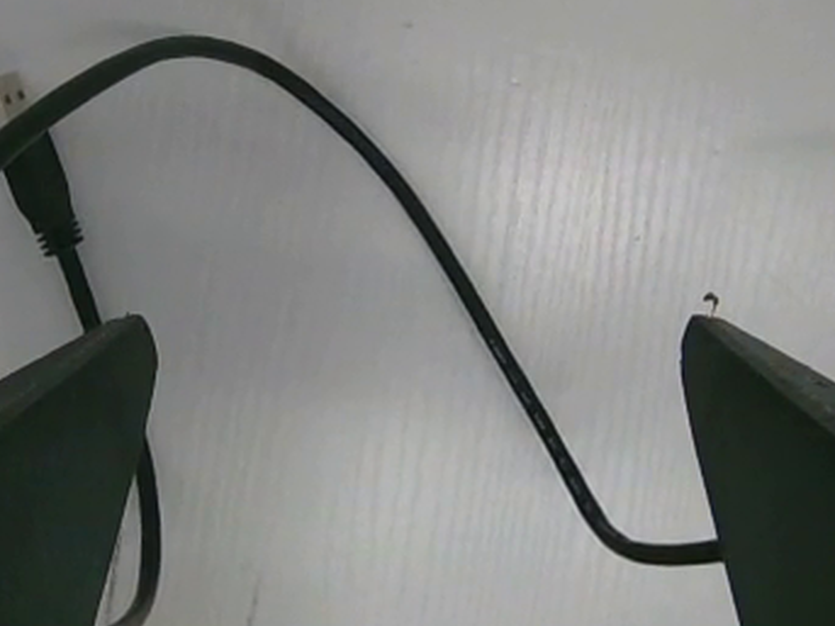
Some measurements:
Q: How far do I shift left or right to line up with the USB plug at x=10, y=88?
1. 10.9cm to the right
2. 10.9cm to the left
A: 2
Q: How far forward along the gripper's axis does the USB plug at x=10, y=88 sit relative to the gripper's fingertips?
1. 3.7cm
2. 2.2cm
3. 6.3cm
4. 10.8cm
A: 4
